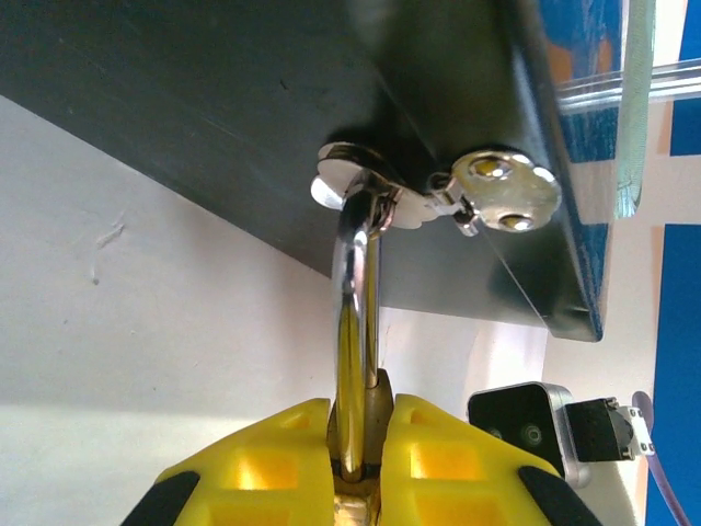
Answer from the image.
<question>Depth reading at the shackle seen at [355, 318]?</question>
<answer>approximately 6.4 cm</answer>
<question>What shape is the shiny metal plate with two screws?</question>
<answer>It is rounded, almost like a disc.</answer>
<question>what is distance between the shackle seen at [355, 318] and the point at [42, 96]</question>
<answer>approximately 6.3 cm</answer>
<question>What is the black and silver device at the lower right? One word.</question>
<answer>Camera</answer>
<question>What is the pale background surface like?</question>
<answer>A plain, whitish, scuffed surface</answer>
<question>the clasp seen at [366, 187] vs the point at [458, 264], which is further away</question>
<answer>the point at [458, 264]</answer>
